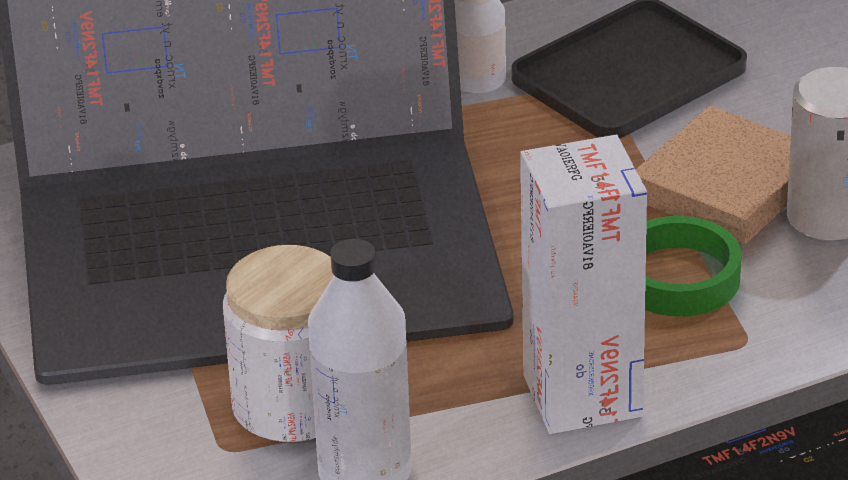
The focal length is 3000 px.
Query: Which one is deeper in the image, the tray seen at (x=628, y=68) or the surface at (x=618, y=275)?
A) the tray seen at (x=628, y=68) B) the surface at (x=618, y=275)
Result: A)
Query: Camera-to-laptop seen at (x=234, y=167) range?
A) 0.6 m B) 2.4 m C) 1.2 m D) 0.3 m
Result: B)
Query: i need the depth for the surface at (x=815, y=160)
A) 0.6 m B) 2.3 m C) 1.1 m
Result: B)
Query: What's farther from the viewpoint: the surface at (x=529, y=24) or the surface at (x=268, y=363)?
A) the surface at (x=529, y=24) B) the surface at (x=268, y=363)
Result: A)
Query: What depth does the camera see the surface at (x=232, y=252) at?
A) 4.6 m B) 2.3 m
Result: B)
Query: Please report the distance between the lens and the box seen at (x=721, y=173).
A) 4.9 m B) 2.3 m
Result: B)
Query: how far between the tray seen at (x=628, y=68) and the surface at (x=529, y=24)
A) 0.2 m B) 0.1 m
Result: B)
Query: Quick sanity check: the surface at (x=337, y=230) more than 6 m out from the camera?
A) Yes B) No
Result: B)
